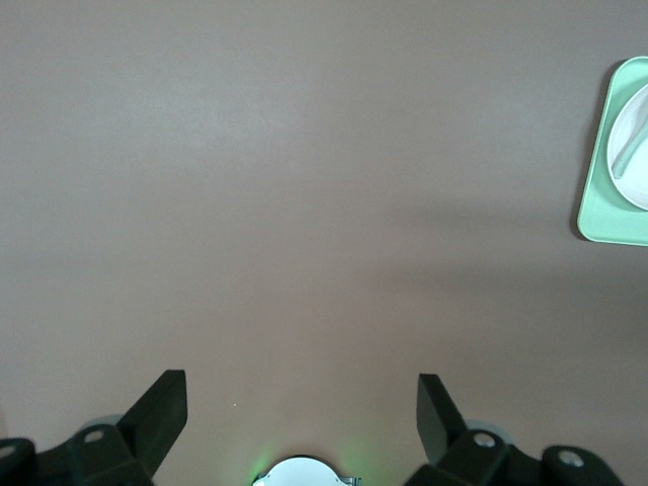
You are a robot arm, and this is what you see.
Measured from the camera, the closer of the spot at pixel (x=480, y=19) and the spot at pixel (x=124, y=444) is the spot at pixel (x=124, y=444).
The estimated depth of the spot at pixel (x=475, y=200) from the camera is 60.7 centimetres.
In camera coordinates, the spot at pixel (x=280, y=393) has a depth of 69.2 centimetres.
The depth of the spot at pixel (x=533, y=97) is 57.1 centimetres.
The camera sees the spot at pixel (x=290, y=263) at a depth of 63.9 centimetres.
